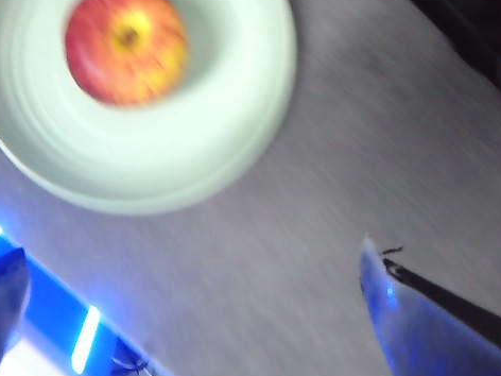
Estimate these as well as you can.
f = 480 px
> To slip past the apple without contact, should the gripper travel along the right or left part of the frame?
Right.
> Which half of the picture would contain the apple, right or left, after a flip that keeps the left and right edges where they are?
Left.
